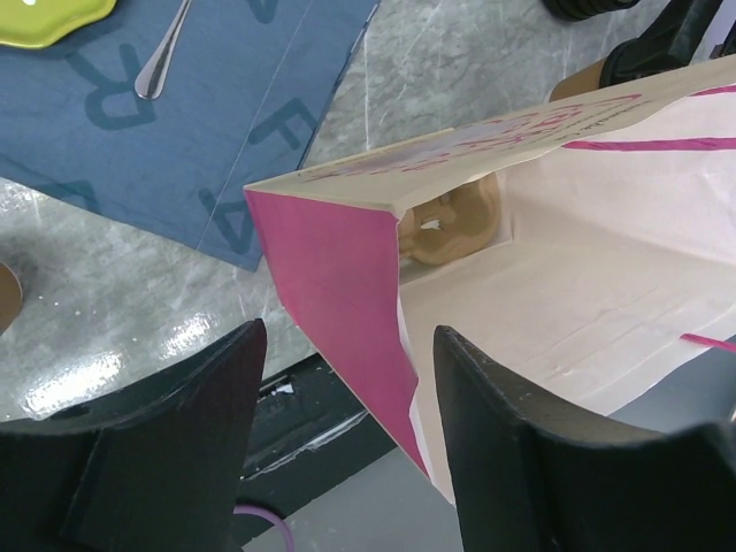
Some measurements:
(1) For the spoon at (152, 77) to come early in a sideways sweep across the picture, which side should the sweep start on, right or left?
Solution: left
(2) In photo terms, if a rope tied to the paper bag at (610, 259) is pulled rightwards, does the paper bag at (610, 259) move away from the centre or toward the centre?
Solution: away from the centre
